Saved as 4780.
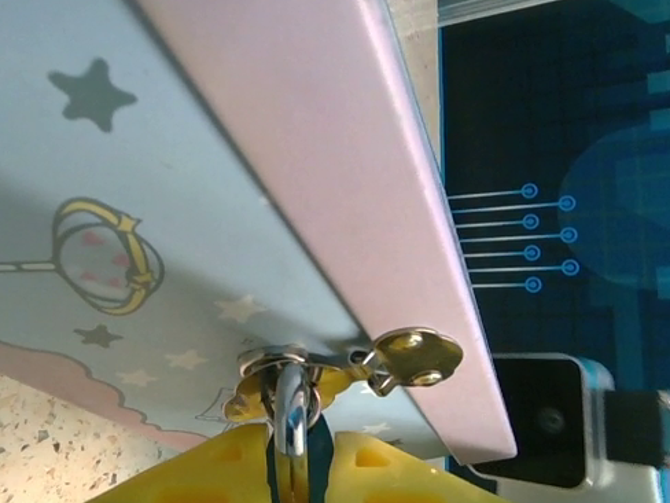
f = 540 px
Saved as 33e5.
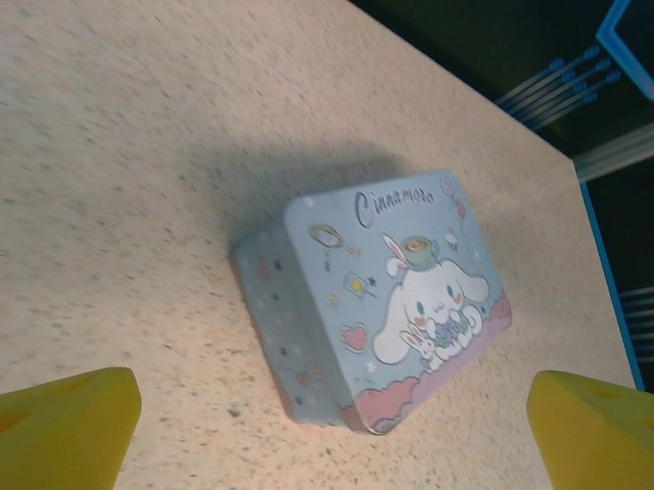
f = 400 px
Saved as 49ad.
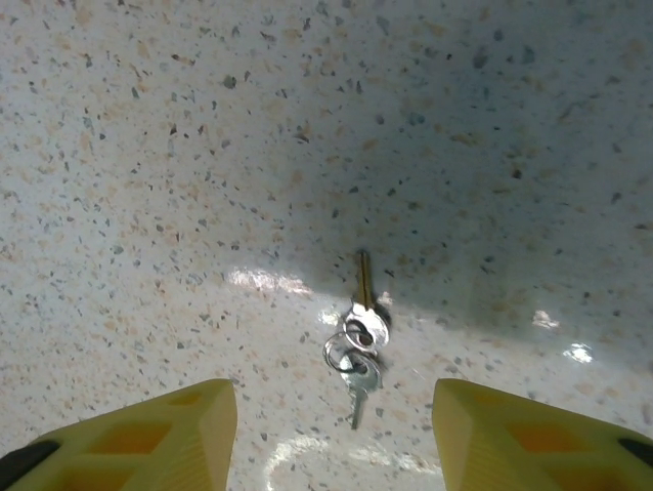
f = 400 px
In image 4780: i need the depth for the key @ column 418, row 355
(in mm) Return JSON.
{"answer_mm": 85}

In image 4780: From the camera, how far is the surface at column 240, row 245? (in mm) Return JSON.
{"answer_mm": 65}

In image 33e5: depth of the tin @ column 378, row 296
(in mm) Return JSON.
{"answer_mm": 223}

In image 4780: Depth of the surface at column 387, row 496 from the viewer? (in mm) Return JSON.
{"answer_mm": 69}

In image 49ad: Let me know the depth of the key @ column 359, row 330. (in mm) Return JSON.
{"answer_mm": 118}

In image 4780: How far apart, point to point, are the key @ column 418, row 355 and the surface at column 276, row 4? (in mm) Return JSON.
{"answer_mm": 59}

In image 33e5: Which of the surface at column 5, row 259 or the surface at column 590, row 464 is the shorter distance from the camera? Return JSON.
{"answer": "surface at column 590, row 464"}

